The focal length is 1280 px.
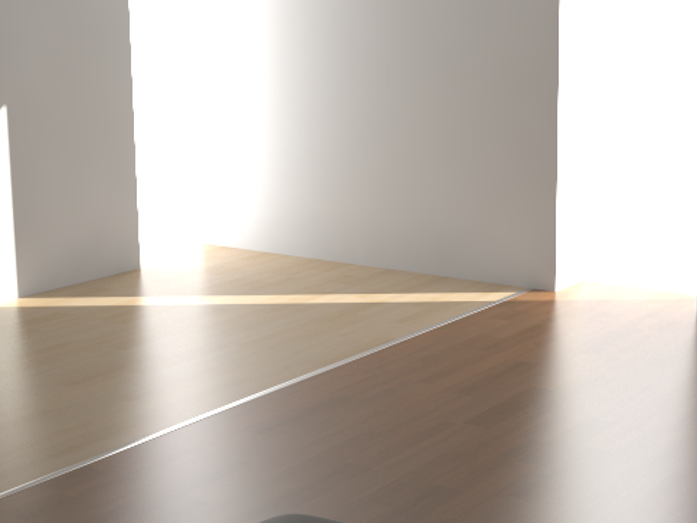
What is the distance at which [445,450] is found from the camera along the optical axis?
4035 mm

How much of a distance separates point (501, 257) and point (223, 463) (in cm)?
269

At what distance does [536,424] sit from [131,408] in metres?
1.40

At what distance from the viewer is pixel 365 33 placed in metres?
6.55

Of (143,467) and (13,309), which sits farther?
(13,309)

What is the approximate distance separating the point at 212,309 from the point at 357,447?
1.98 metres

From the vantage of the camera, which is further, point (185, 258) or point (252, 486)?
point (185, 258)

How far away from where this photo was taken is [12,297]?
6.14 meters

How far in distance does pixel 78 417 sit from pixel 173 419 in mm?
336

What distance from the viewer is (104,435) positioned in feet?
13.8

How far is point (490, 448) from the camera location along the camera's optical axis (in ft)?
13.3

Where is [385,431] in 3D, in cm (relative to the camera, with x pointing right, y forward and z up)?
(12, 421, -56)

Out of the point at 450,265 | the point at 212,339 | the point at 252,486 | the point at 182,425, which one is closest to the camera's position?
the point at 252,486

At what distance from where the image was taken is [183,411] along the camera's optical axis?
175 inches

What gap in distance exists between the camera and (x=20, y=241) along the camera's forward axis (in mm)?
6146

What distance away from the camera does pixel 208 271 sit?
6713 millimetres

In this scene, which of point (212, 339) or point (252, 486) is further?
point (212, 339)

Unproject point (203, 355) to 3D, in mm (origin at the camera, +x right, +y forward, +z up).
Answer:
(-583, 5137, -376)

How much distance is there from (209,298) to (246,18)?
1770mm

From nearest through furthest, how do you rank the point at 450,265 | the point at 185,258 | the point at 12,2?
the point at 12,2
the point at 450,265
the point at 185,258

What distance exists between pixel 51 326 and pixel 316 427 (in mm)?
1834

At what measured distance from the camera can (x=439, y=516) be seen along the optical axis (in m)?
3.52

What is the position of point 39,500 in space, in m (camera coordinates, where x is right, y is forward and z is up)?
(-0.89, 3.66, -0.68)
